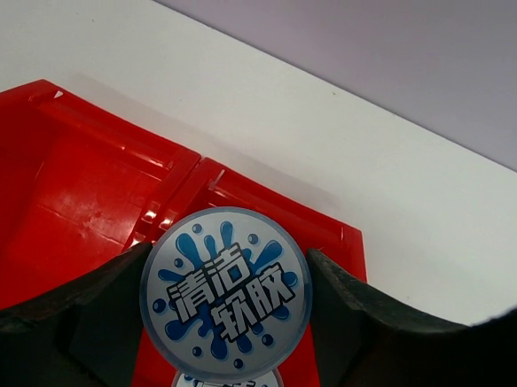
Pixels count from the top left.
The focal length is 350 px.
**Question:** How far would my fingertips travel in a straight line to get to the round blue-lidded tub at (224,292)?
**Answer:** about 29 mm

